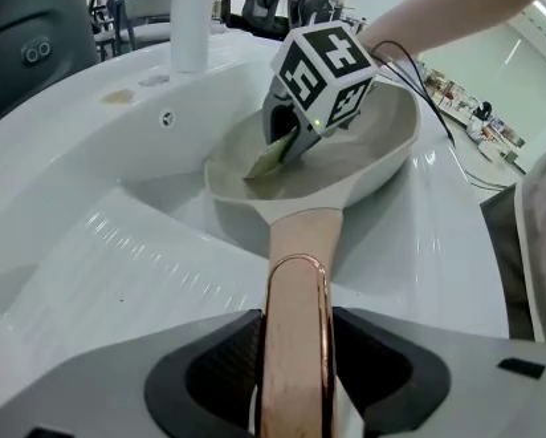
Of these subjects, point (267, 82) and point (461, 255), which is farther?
point (267, 82)

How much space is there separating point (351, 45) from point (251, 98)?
10.09 inches

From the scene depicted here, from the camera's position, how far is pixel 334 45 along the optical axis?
0.134 m

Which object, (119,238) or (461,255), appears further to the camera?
(119,238)

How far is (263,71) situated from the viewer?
34.8cm

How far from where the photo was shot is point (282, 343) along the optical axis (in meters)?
0.077

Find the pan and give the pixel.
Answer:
(363, 150)

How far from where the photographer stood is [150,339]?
112 millimetres

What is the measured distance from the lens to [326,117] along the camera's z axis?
0.551ft

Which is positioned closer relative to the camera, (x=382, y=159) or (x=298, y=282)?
(x=298, y=282)

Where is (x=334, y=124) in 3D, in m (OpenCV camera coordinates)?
(0.061, -0.097, 0.185)

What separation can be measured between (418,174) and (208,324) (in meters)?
0.221

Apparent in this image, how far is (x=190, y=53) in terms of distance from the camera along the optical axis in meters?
0.215

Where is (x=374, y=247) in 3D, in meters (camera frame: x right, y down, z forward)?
(0.087, 0.025, 0.158)

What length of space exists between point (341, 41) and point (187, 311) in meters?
0.241

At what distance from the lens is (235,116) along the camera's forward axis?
13.32 inches

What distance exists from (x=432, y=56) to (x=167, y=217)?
449.4 centimetres

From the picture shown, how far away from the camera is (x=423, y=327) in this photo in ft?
0.302
